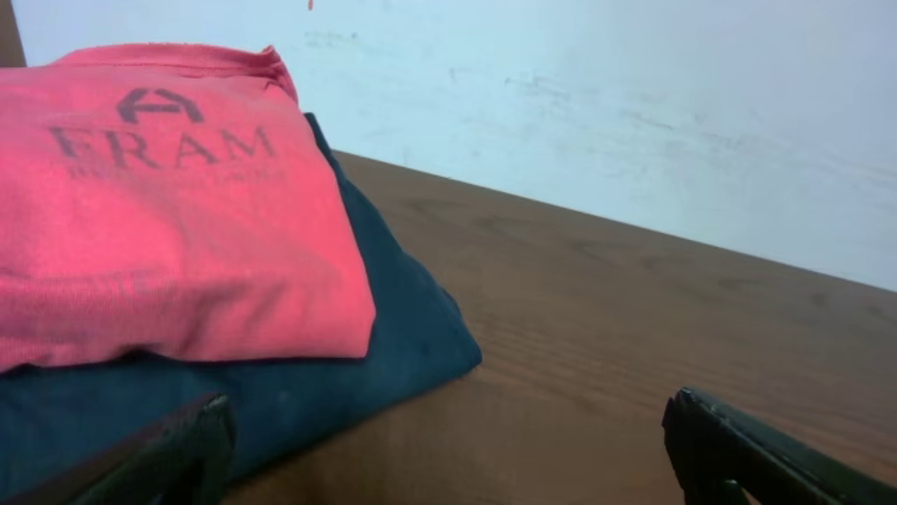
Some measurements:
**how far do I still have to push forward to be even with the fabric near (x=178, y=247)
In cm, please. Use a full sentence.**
Depth-wise, along the approach, the fabric near (x=178, y=247) lies in front of the fingers by 9.3 cm.

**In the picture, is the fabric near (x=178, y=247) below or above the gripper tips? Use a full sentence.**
In the picture, the fabric near (x=178, y=247) is above the gripper tips.

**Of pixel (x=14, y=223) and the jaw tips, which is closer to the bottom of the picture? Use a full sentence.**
The jaw tips are closer to the bottom edge than pixel (x=14, y=223).

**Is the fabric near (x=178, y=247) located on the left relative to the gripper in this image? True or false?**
true

